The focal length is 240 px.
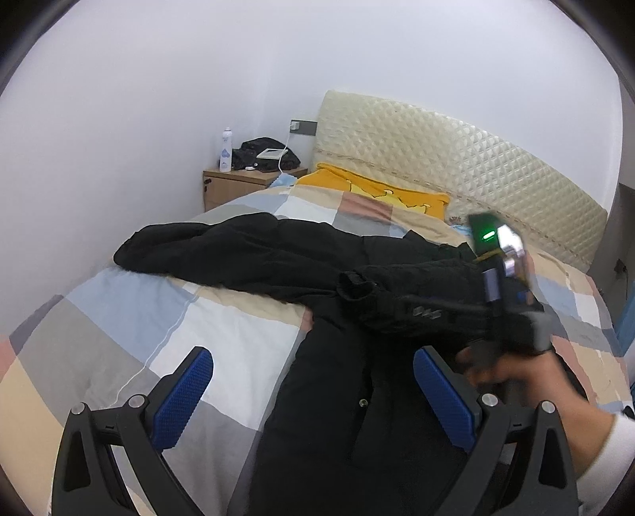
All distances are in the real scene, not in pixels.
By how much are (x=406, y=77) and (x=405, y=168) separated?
511 mm

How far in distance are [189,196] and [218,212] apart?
55.4 cm

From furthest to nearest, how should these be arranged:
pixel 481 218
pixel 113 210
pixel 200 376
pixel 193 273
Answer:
1. pixel 113 210
2. pixel 193 273
3. pixel 481 218
4. pixel 200 376

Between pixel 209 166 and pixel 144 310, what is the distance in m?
1.05

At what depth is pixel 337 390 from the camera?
0.739ft

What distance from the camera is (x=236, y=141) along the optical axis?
47.52 inches

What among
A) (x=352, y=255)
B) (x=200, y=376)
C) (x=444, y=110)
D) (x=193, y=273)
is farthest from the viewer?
(x=444, y=110)

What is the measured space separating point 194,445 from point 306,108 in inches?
57.52

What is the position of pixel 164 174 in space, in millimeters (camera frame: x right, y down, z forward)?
(-674, -458, 872)

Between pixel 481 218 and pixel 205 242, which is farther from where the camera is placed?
pixel 205 242

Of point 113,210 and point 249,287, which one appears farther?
point 113,210

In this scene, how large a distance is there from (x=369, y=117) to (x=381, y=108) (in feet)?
0.25

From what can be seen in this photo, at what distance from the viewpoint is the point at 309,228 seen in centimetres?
46.3

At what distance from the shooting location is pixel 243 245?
1.334 feet

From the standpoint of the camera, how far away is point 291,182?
104.3 cm

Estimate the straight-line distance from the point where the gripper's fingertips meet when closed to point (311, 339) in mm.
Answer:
157

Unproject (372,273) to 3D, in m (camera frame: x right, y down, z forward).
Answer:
(0.085, -0.006, 0.352)

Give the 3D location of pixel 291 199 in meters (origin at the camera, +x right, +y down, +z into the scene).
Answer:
(-0.079, -0.270, 0.814)

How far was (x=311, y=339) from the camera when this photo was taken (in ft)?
0.92

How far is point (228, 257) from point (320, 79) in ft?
3.99

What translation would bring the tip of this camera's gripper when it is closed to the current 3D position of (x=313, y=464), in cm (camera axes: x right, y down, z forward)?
(0.0, 11.6, 2.3)

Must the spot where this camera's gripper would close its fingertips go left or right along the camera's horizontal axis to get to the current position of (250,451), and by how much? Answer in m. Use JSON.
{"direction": "left", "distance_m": 0.065}

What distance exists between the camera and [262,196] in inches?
32.56

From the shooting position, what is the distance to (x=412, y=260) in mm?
517

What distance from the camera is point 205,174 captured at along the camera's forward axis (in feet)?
3.55

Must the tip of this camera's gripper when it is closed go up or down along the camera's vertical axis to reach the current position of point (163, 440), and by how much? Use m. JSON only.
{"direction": "down", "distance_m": 0.021}

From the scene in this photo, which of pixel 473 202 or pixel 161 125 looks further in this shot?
pixel 473 202
